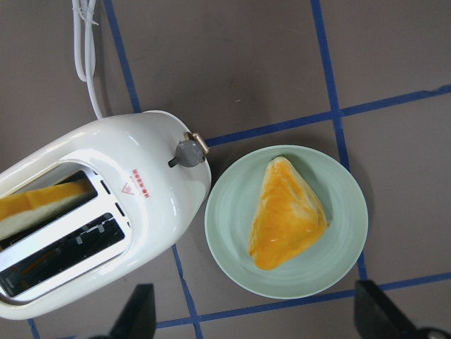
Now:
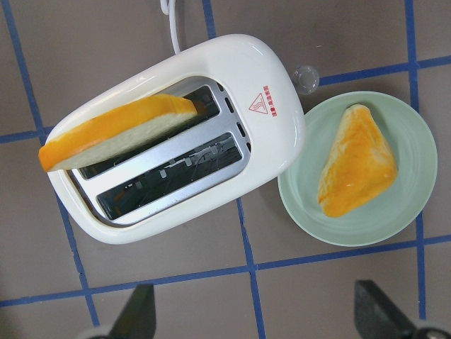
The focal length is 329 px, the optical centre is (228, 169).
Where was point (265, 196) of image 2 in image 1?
[200, 248]
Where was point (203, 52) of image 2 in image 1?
[73, 141]
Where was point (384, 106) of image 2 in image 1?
[307, 157]
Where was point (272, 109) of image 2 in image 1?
[143, 191]
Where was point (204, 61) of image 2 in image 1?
[73, 149]
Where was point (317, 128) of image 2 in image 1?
[244, 181]
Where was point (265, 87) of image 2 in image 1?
[135, 171]
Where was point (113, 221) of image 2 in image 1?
[13, 298]
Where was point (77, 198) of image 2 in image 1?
out of view
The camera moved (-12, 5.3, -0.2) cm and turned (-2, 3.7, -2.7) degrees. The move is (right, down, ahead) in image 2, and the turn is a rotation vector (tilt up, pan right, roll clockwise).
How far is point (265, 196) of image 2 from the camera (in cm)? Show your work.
Match in image 1: (200, 248)
Lens distortion: small
Without the rotation = (200, 248) rotated by (2, -3.7, 2.7) degrees = (175, 235)
Disparity in x = 175 - 265 = -90 px
Pixels from centre = 175 - 228 = -53 px
Depth = (focal length * move right - pixels from centre * move ahead) / disparity = (329 * (-12) - (-53) * (-0.2)) / (-90) = (-3948 - 10.6) / (-90) = -3958.6 / (-90) = 44.0 cm
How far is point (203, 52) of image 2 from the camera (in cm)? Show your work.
Match in image 1: (73, 141)
Lens distortion: small
Without the rotation = (73, 141) rotated by (2, -3.7, 2.7) degrees = (47, 120)
Disparity in x = 47 - 203 = -156 px
Pixels from centre = 47 - 228 = -181 px
Depth = (focal length * move right - pixels from centre * move ahead) / disparity = (329 * (-12) - (-181) * (-0.2)) / (-156) = (-3948 - 36.2) / (-156) = -3984.2 / (-156) = 25.5 cm
